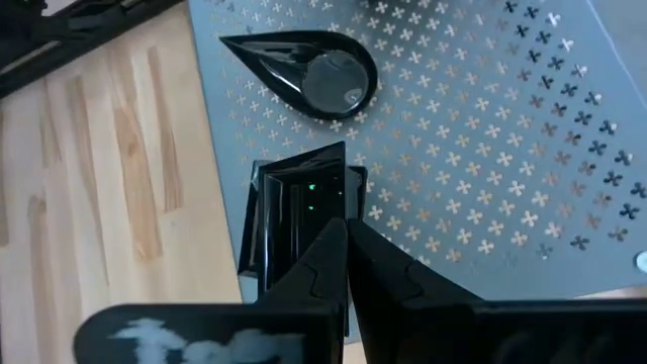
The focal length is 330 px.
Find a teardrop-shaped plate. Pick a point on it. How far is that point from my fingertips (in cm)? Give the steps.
Where the fingertips would meet: pixel (352, 238), depth ≈ 10.9 cm
Teardrop-shaped plate: pixel (313, 65), depth ≈ 19.0 cm
Ahead = object depth − fingertip depth = 19.0 − 10.9 = 8.1 cm
Right of the fingertips ≈ -1.5 cm
Down from the fingertips ≈ -8.6 cm
Distance = √(ahead² + right² + down²) = √(8.1² + (-1.5)² + (-8.6)²) = 11.9 cm
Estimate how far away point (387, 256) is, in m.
0.077
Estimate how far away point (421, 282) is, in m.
0.065
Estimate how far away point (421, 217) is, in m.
0.176
